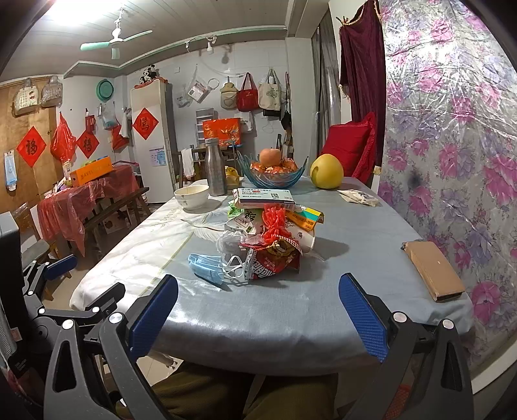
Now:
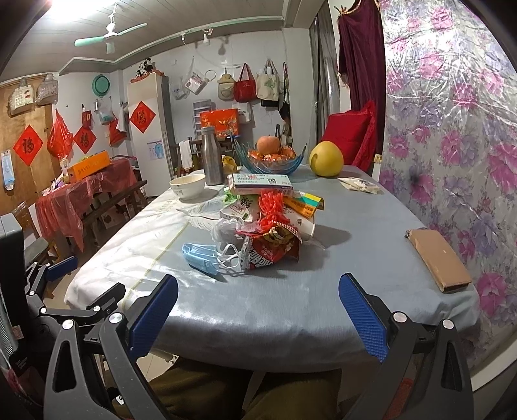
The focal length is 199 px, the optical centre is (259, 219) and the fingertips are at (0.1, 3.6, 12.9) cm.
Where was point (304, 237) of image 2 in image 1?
[305, 250]
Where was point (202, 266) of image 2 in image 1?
[207, 275]
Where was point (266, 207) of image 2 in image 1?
[269, 221]
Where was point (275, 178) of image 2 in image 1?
[278, 193]
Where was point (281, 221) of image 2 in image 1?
[283, 234]
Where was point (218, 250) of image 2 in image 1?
[223, 261]
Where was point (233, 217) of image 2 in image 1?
[237, 230]
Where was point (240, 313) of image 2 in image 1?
[244, 320]
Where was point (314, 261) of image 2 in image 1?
[313, 272]
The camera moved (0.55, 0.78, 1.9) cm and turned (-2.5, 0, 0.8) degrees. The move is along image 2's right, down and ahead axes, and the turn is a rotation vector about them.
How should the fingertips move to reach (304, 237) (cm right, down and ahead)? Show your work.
Match in image 1: (305, 250)
Lens distortion: small
Corrected for the turn = (305, 250) rotated by (2.5, 0, -0.8) degrees = (305, 241)
Disparity in y = 241 − 237 = 4 px, too small to triangulate
Depth by eye ≈ 33.5 cm
Right of the camera = (x − centre x) × depth / focal length = (304 − 259) × 33.5 / 199 = 7.6 cm
Down from the camera = (y − centre y) × depth / focal length = (237 − 219) × 33.5 / 199 = 3.0 cm
Offset = (right, down, depth) − fingertips = (7.6, 3.0, 33.5) − (0.1, 3.6, 12.9) = (7.5, -0.6, 20.6) cm
Between the fingers? no
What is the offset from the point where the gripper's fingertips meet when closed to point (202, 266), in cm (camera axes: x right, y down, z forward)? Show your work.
Match in image 1: (207, 275)
Lens distortion: small
Corrected for the turn = (207, 275) rotated by (2.5, 0, -0.8) degrees = (208, 266)
Disparity in x = 208 − 202 = 6 px, too small to triangulate
Depth by eye ≈ 29.4 cm
Right of the camera ≈ -9.0 cm
Down from the camera ≈ 7.2 cm
Offset = (right, down, depth) − fingertips = (-9.0, 7.2, 29.4) − (0.1, 3.6, 12.9) = (-9.1, 3.6, 16.5) cm
Between the fingers? no
